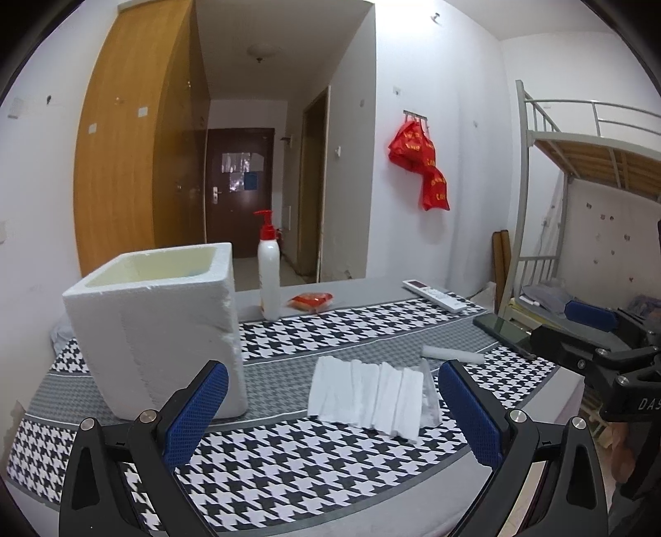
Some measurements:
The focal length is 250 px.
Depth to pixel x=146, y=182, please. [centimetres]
About 102.0 centimetres.
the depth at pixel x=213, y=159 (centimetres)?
About 311.5 centimetres.
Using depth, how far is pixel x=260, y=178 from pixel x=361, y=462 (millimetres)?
About 3922 millimetres.
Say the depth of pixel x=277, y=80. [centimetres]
About 241.8 centimetres.
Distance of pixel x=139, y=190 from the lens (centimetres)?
About 101.3 centimetres.
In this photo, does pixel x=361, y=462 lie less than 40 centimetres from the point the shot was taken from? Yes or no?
Yes.
